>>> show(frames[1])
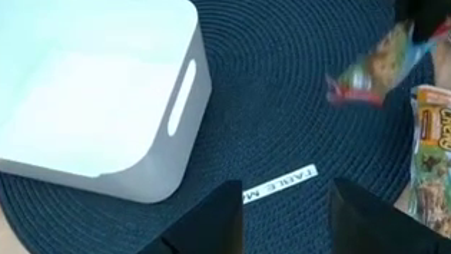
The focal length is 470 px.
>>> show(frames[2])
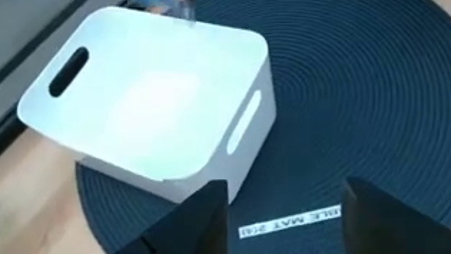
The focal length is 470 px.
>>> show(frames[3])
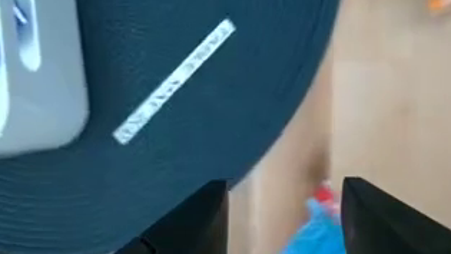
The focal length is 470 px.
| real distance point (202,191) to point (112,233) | 20.5 cm |
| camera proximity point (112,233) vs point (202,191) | Point (202,191) |
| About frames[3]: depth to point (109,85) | 29.2 cm |
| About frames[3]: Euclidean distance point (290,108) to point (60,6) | 14.6 cm |
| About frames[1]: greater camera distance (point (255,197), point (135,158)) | Point (255,197) |
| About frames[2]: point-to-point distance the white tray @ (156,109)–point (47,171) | 12.4 cm |
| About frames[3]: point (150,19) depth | 28.8 cm |
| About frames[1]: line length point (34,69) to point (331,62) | 26.5 cm |
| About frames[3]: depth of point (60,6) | 27.4 cm |
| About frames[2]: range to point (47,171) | 46.4 cm |
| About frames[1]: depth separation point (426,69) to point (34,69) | 6.5 cm |
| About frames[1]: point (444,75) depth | 35.7 cm |
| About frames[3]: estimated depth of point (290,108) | 26.3 cm |
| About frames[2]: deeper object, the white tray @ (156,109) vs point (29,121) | The white tray @ (156,109) |
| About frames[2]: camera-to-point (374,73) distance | 41.9 cm |
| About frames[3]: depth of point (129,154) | 28.6 cm |
